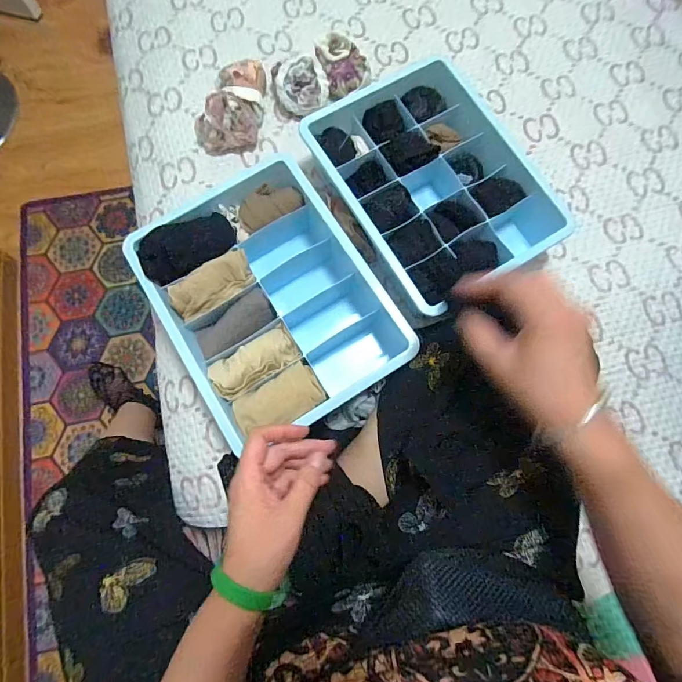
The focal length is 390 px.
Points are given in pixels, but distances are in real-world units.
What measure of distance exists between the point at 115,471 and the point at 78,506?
0.067m

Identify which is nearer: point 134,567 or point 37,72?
point 134,567

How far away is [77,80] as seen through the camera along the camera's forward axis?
3.635 feet

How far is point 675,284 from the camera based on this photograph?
0.541m

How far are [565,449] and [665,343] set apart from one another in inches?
14.42

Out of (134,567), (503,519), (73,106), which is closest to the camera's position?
(503,519)

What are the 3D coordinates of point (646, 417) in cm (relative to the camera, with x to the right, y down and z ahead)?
(38.3, 9.6, 49.2)

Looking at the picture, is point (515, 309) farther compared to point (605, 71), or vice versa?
point (605, 71)

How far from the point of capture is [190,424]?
0.497 metres

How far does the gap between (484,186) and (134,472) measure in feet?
2.038

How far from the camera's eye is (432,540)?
36.2 cm

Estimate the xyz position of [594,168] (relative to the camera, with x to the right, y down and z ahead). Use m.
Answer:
(0.376, -0.256, 0.581)

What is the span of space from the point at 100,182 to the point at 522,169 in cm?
105.8

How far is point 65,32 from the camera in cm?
114.2

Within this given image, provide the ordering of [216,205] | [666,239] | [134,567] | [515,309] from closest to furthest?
1. [515,309]
2. [134,567]
3. [216,205]
4. [666,239]

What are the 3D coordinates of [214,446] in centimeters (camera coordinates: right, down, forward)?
(-15.8, 13.2, 49.1)

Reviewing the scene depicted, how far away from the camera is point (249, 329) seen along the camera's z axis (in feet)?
1.561

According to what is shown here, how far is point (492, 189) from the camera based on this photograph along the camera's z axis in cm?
52.3

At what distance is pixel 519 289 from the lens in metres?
0.287

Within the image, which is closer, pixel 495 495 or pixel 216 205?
pixel 495 495

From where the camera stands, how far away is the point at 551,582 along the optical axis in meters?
0.343

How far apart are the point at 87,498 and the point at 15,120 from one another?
45.40 inches

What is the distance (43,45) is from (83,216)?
0.547m
